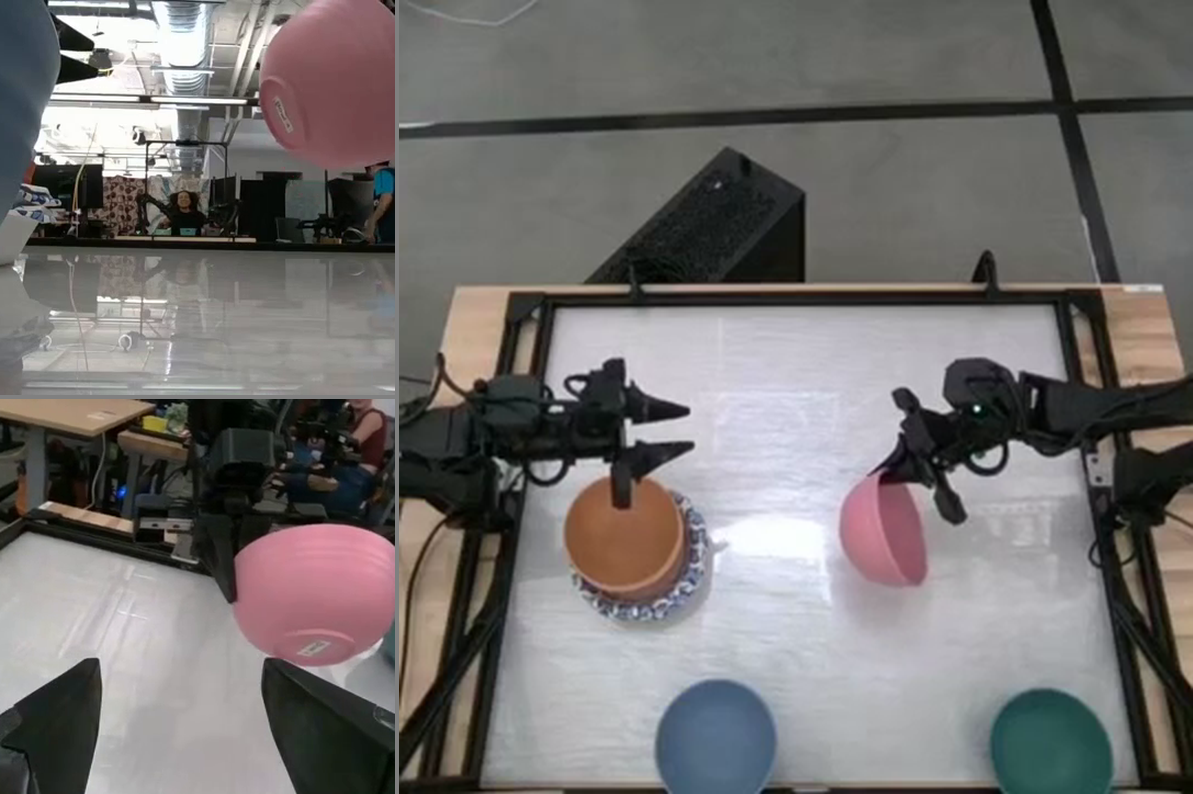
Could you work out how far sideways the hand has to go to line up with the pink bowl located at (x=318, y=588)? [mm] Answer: 116mm to the right.
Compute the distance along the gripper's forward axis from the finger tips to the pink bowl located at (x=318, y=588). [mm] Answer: Around 174mm.
